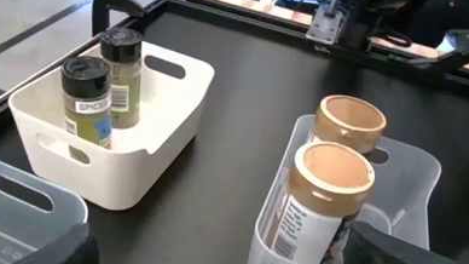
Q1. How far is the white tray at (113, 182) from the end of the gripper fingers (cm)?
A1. 25.8

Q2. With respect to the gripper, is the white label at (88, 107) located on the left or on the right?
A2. left

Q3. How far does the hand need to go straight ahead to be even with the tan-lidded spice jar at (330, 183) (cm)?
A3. 17.2

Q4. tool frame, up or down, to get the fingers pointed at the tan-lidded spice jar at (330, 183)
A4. down

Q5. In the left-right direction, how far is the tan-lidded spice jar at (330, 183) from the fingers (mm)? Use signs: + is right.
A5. +96

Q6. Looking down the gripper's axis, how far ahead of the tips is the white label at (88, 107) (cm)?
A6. 27.1

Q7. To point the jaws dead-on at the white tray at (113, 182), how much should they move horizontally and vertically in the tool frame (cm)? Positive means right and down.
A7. [-7.7, +7.2]

